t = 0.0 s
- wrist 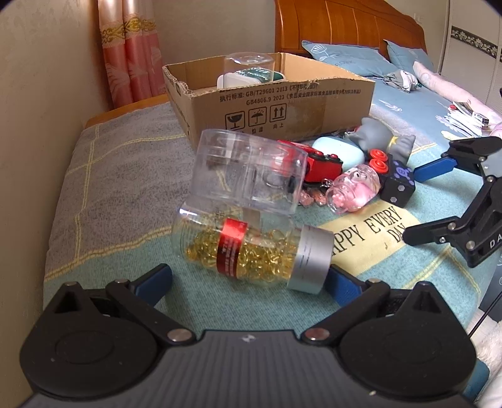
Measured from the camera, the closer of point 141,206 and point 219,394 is point 219,394.
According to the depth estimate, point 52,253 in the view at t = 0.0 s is 6 in from the camera.
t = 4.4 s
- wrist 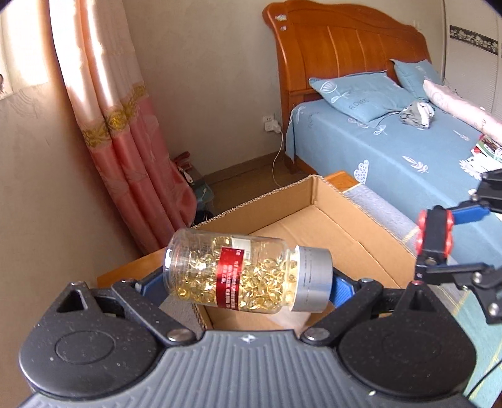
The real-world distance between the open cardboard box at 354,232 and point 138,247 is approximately 25 in.
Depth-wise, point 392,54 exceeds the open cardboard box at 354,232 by 34 in.
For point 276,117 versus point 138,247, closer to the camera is point 138,247.
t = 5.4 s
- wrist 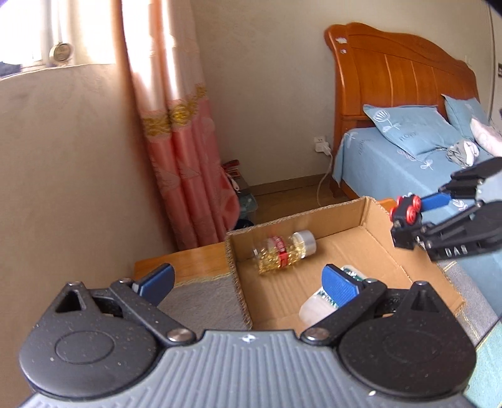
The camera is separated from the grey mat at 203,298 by 12 in.
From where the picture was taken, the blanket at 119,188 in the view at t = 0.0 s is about 8 in away.
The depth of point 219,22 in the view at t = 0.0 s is 40 in.
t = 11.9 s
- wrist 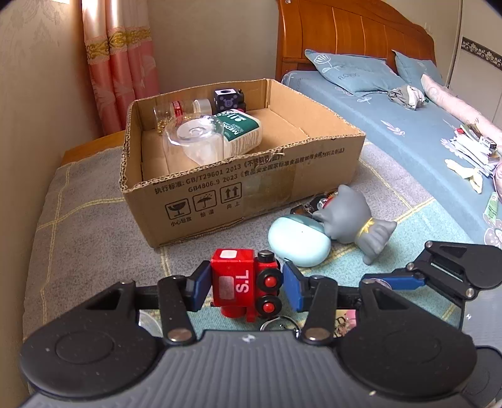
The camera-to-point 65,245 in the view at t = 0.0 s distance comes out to 6 in.
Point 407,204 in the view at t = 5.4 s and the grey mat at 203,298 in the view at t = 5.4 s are 11 in apart.
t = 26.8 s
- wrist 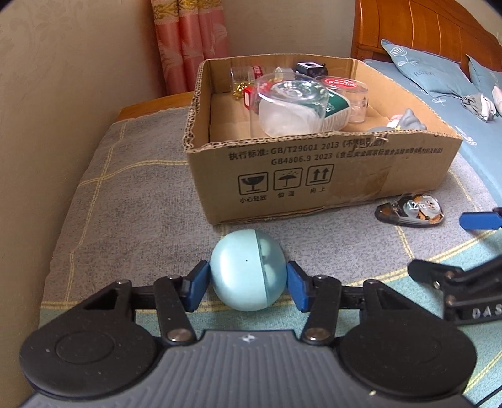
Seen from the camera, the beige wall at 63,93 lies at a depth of 8 in.
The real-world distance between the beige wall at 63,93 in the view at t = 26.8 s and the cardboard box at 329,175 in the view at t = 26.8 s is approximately 13 in.
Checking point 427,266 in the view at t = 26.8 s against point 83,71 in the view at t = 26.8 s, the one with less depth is point 427,266 in the view at t = 26.8 s.
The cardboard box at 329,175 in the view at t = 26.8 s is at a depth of 6 in.
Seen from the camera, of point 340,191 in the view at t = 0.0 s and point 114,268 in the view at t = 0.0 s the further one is point 340,191 in the view at t = 0.0 s.
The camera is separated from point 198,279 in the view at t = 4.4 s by 5 in.
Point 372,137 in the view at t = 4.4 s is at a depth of 32 in.
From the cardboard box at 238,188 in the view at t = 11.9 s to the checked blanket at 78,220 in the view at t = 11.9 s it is 8 in.
